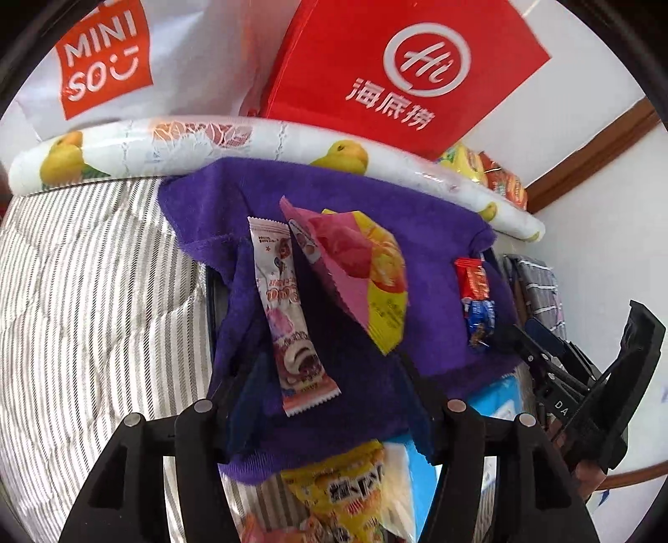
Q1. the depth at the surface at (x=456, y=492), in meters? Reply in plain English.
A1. From the viewpoint of this photo, the surface at (x=456, y=492) is 0.040 meters away.

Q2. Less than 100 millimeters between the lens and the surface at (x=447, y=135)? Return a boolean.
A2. False

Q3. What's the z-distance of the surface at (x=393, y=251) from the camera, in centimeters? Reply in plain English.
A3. Looking through the camera, the surface at (x=393, y=251) is about 15.2 centimeters away.

